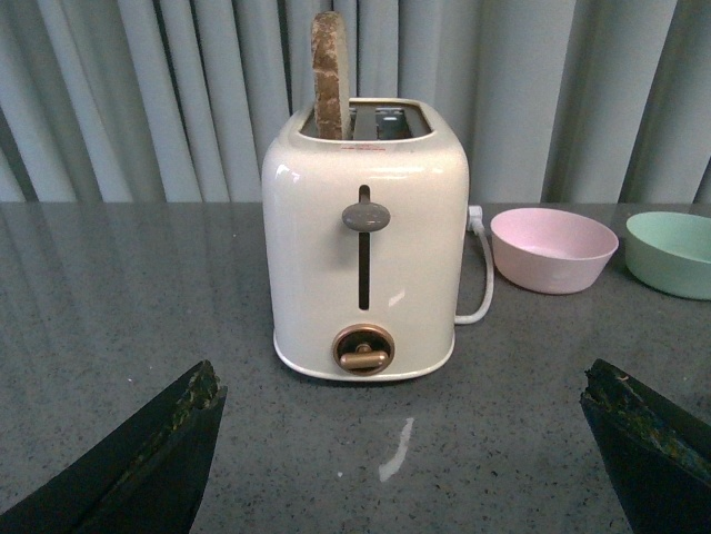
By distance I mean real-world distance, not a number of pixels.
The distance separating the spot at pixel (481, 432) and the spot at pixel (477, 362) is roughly 66 millimetres.
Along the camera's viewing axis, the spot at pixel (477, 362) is 328 millimetres out.
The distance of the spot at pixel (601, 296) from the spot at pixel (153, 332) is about 396 millimetres.
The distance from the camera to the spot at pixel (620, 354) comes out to 336 millimetres.
